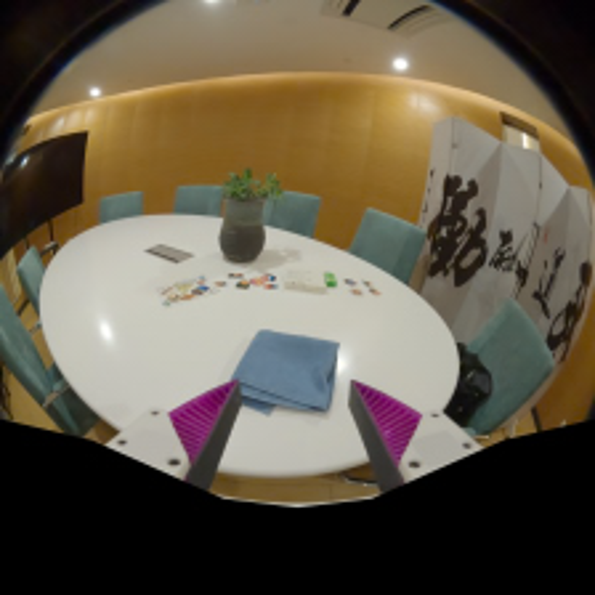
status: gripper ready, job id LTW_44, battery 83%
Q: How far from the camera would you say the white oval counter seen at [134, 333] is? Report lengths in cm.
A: 52.3 centimetres.
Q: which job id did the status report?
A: The job id is LTW_44.
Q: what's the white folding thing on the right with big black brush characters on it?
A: A folding screen
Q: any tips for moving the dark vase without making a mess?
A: Keep it upright and grip it firmly
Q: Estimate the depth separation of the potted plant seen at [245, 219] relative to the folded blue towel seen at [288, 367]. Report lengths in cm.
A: 39.2 centimetres.
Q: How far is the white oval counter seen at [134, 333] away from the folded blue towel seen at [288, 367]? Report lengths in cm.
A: 44.0 centimetres.
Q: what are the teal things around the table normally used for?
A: Sitting on
